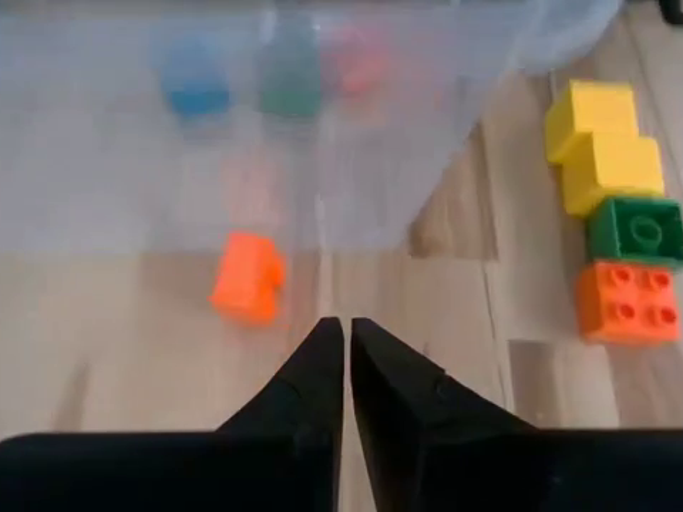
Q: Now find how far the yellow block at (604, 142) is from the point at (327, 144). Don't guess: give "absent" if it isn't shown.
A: Estimated: 13.6 centimetres.
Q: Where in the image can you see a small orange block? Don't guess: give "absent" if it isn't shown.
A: (248, 278)
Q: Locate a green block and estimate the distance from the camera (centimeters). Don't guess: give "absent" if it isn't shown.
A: (639, 231), 22.3 centimetres
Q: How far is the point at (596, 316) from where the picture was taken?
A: 21.2 centimetres or so.
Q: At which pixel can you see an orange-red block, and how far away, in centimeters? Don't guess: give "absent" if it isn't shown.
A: (628, 300), 20.9 centimetres
